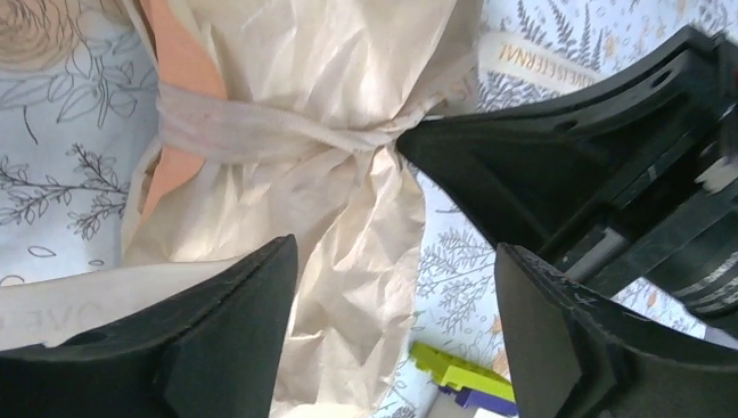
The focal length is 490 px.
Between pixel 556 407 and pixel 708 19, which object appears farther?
pixel 708 19

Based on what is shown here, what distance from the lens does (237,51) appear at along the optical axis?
0.156 metres

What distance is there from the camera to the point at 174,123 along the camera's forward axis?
0.165 meters

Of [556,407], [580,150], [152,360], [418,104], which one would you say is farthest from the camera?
[418,104]

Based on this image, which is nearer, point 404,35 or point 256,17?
point 256,17

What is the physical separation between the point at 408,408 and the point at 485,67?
221 mm

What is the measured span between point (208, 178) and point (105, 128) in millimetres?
47

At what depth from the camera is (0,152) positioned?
0.170 meters

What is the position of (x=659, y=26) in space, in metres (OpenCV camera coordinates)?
(0.245, -0.154, 0.388)

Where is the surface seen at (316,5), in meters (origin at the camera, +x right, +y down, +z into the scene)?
(-0.017, -0.066, 0.159)

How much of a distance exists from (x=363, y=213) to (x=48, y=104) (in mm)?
122

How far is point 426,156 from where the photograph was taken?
0.688ft

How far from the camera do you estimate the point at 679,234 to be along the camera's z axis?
0.466 feet

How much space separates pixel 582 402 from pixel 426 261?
218mm

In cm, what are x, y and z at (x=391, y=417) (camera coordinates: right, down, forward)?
(1.5, 13.2, 31.3)

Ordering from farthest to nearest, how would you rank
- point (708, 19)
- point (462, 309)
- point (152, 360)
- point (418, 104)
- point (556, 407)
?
point (708, 19) > point (462, 309) > point (418, 104) > point (556, 407) > point (152, 360)

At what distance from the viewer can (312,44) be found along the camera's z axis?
0.543ft

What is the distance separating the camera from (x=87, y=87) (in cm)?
17.9

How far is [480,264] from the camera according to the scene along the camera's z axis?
327 mm

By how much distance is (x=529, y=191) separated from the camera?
189mm

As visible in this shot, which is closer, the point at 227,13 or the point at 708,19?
the point at 227,13

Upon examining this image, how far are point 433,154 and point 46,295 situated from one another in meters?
0.153
